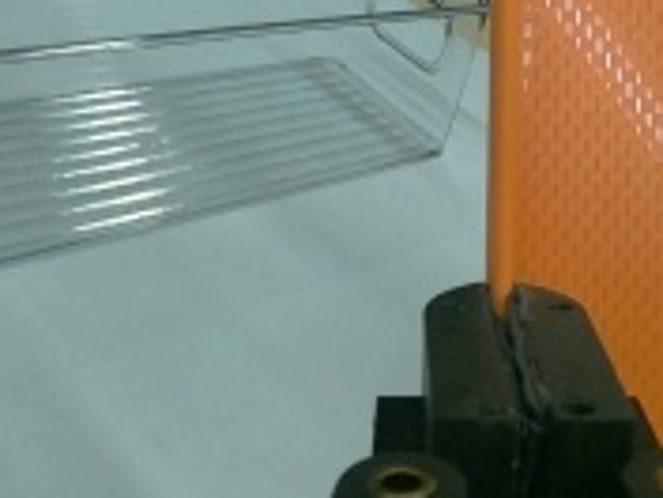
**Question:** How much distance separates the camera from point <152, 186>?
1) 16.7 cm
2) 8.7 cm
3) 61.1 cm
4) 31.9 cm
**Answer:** 4

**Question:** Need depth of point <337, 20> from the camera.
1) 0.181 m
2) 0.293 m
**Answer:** 2

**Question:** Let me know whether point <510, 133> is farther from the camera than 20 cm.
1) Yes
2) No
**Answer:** 2

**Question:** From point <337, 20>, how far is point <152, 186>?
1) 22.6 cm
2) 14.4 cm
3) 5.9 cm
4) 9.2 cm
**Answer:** 4

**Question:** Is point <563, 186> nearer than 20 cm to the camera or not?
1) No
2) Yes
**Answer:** 2

